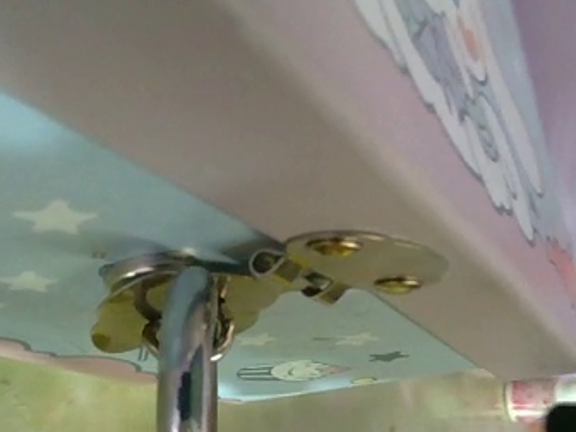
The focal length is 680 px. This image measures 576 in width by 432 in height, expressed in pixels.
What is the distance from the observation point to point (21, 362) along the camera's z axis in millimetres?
121

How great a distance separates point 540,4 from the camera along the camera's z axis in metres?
0.72

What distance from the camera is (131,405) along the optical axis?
0.481ft

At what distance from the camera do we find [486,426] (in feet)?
1.33

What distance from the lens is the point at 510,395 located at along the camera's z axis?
455mm

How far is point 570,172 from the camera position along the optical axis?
67.7 cm

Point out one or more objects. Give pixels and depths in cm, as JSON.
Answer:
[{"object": "padlock", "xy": [186, 398], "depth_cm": 6.3}]

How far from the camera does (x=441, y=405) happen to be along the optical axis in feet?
1.11
